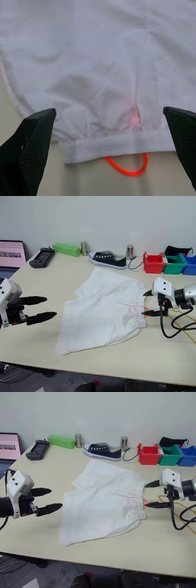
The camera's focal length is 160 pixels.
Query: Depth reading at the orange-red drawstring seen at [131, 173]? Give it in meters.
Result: About 0.178 m
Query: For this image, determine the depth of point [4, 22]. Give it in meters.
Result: About 0.226 m
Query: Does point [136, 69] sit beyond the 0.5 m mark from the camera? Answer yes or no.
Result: No
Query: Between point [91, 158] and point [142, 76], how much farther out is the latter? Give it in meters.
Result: About 0.046 m
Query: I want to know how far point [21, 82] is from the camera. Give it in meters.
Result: About 0.198 m
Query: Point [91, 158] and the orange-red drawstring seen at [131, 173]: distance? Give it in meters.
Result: About 0.047 m
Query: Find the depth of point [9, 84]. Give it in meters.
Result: About 0.197 m
